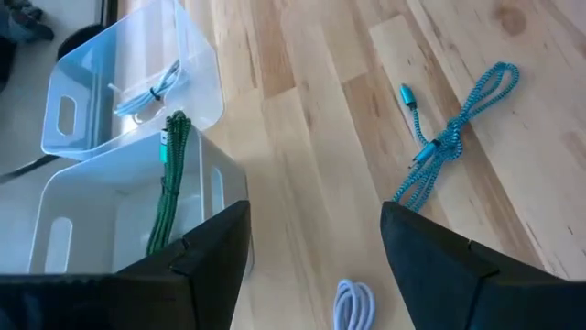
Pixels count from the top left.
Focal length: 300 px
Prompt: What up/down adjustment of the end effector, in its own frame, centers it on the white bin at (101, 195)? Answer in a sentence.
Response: The TCP, moving up or down in the end effector's frame to center on the white bin at (101, 195), needs to go 8.7cm down.

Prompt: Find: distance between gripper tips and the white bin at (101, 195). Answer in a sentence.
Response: The white bin at (101, 195) sits 31.9cm from the gripper's fingertips.

